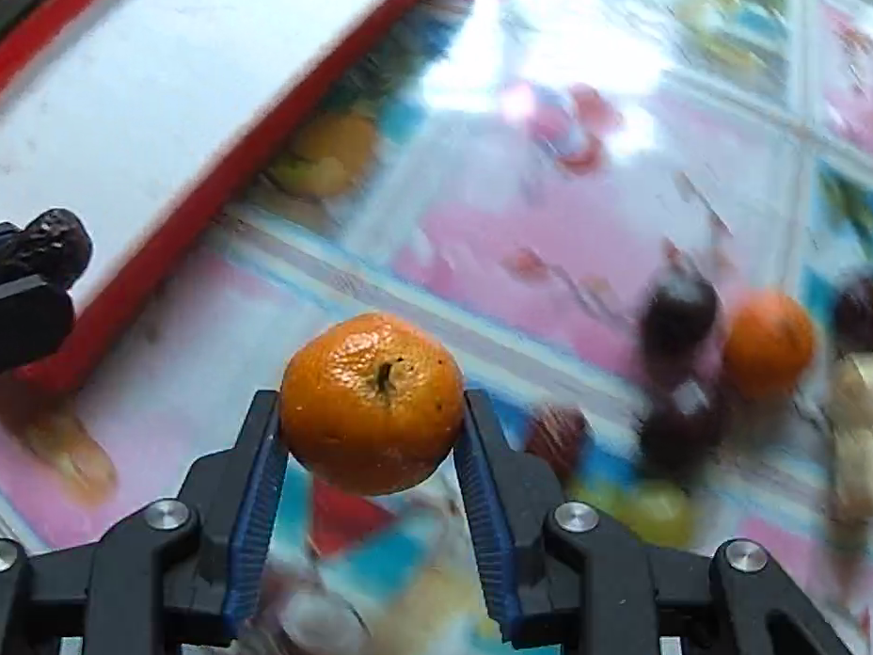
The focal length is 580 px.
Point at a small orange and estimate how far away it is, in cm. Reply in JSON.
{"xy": [371, 397], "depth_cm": 9.9}
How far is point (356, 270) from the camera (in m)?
0.203
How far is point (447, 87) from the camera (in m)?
0.237
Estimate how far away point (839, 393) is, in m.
0.141
